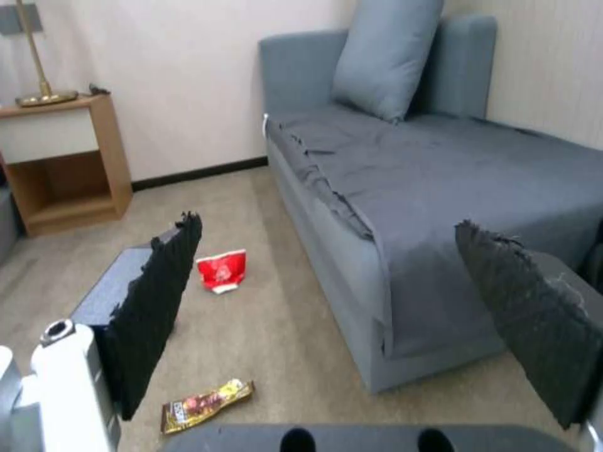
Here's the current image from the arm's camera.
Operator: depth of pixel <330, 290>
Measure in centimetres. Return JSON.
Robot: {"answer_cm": 88.4}
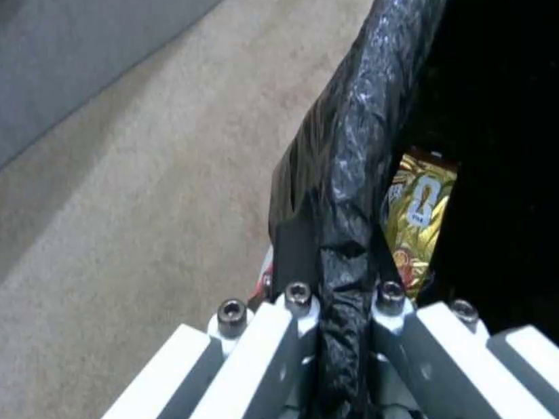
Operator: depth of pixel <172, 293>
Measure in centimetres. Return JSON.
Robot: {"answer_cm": 44.4}
